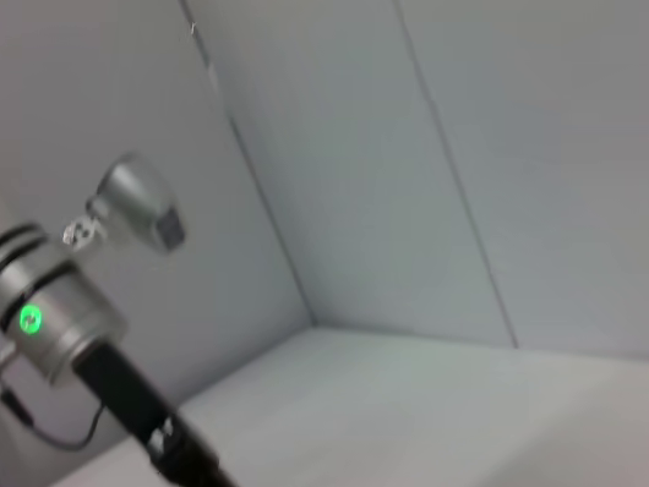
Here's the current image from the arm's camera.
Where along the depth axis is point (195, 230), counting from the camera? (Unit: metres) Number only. 0.936
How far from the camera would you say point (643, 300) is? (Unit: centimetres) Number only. 53.4
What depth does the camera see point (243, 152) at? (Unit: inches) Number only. 37.6
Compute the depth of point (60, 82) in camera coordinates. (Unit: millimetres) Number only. 854
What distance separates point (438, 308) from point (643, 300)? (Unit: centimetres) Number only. 24.8
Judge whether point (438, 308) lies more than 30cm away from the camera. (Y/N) Y.
